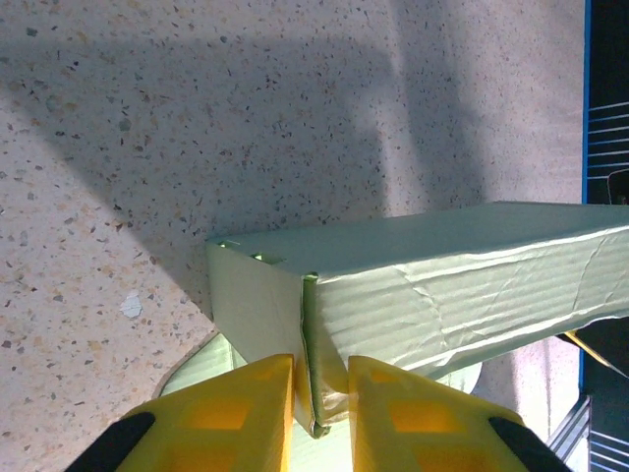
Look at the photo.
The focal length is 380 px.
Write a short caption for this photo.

A yellow gripper meets the corner of a wrinkled, pale green box.

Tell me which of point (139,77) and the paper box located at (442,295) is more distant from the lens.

Point (139,77)

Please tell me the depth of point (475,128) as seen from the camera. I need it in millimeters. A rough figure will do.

340 mm

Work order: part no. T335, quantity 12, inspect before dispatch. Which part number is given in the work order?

The part number is T335.

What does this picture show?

A yellow two-fingered gripper is at the corner of a long, pale green box above a speckled surface.

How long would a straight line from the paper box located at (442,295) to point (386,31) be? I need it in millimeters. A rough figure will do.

205 mm

